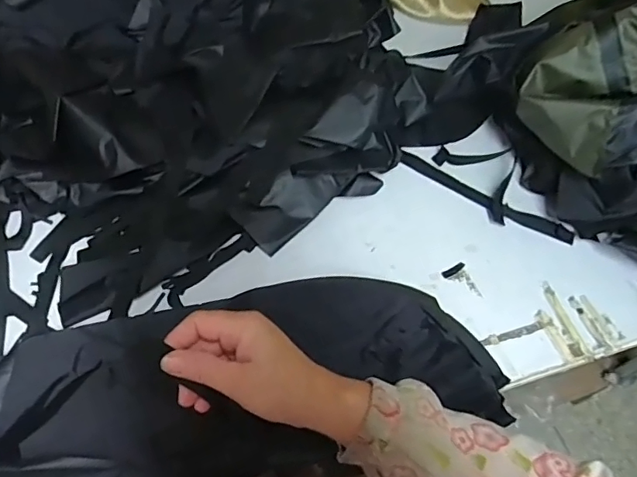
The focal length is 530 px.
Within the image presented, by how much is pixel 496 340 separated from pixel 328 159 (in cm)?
29.9

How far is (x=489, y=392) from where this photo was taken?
1.789 feet

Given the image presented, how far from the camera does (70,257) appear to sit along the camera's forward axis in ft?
2.07

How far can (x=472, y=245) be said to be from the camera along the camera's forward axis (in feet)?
2.26

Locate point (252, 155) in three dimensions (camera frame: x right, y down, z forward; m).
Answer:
(-0.086, -0.107, 0.678)

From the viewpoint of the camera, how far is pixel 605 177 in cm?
64.0

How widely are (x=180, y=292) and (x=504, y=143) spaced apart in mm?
511

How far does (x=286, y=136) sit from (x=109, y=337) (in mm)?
326

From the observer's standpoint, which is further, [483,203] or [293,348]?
[483,203]

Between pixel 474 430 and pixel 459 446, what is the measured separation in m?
0.02

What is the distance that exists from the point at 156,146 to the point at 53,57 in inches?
8.11

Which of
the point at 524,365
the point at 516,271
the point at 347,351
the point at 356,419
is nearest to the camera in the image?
the point at 356,419

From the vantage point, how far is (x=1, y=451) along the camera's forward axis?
490 mm

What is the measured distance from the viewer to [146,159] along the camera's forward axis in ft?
2.05

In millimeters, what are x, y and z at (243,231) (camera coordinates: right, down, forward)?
(-94, -8, 648)

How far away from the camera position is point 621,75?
0.61 m

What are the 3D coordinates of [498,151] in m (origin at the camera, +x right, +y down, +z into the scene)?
(0.254, -0.124, 0.788)

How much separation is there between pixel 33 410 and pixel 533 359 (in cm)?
55.8

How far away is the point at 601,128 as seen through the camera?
604 millimetres

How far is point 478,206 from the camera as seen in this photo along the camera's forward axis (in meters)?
0.73

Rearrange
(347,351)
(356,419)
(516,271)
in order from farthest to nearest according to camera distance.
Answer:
(516,271) > (347,351) > (356,419)

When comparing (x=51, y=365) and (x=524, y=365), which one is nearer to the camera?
(x=51, y=365)

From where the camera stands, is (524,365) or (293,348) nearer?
(293,348)
